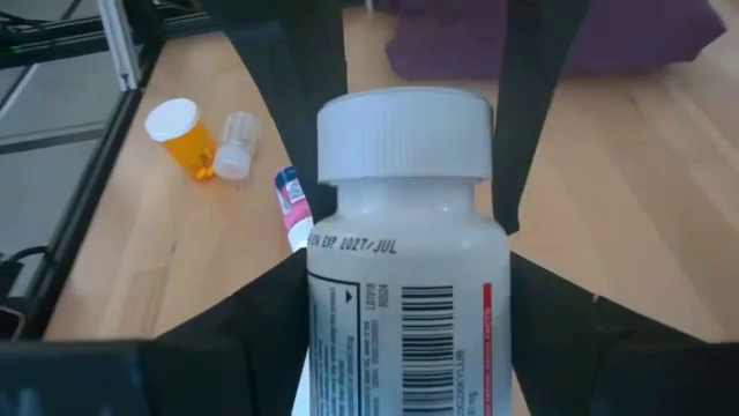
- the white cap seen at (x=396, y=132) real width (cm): 1.9
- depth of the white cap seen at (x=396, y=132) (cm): 7.8
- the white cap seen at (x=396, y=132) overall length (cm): 4.1
